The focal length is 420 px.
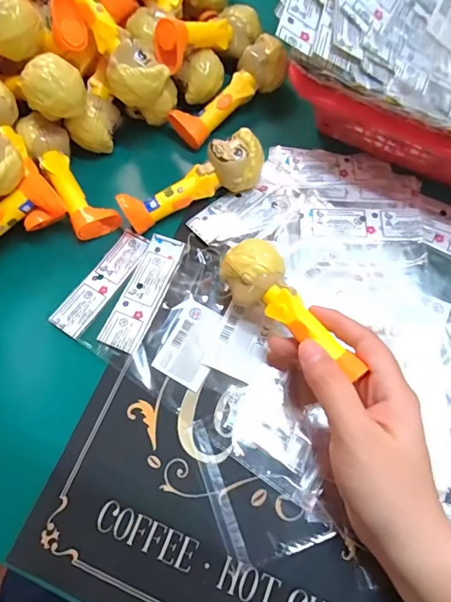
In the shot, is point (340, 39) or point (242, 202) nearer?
point (340, 39)

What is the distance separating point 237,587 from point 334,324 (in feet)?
0.580

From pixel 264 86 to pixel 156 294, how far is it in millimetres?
217

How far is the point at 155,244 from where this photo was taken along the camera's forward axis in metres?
0.351

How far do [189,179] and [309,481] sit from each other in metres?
0.244

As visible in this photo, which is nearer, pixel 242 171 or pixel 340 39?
pixel 340 39

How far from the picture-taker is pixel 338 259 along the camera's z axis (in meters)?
0.340

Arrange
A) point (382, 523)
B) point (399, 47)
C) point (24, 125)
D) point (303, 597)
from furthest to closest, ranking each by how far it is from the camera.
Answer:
point (24, 125), point (399, 47), point (303, 597), point (382, 523)

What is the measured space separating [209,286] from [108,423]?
12.8 cm

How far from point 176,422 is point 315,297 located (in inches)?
5.60

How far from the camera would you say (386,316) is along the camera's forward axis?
32.2 cm

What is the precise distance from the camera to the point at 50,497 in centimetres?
29.0

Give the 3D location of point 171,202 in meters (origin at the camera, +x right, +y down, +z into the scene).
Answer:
(-0.044, -0.080, 0.346)

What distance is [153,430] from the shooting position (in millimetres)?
304

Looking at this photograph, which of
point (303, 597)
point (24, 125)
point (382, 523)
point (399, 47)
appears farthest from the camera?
point (24, 125)

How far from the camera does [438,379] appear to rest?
0.305m

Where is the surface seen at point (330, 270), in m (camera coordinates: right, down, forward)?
(0.084, -0.024, 0.339)

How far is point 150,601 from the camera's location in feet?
0.897

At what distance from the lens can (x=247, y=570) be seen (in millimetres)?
270

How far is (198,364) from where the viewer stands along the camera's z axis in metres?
0.318

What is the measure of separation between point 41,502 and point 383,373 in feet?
0.792

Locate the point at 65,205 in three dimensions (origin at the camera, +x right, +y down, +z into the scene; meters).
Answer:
(-0.128, -0.076, 0.337)

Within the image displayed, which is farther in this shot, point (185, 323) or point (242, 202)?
point (242, 202)
